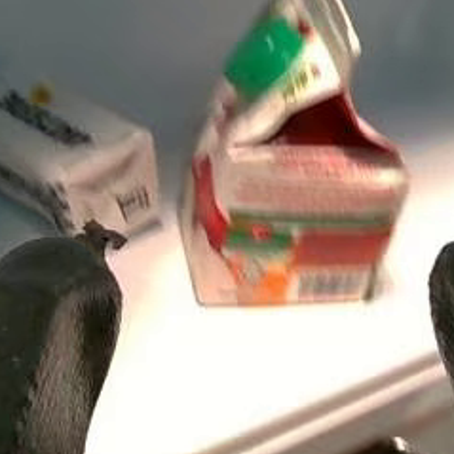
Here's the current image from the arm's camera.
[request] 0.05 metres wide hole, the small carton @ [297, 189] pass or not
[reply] No
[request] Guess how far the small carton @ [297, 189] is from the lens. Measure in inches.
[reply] Approximately 10.2 inches
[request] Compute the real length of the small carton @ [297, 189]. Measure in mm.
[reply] Approximately 108 millimetres
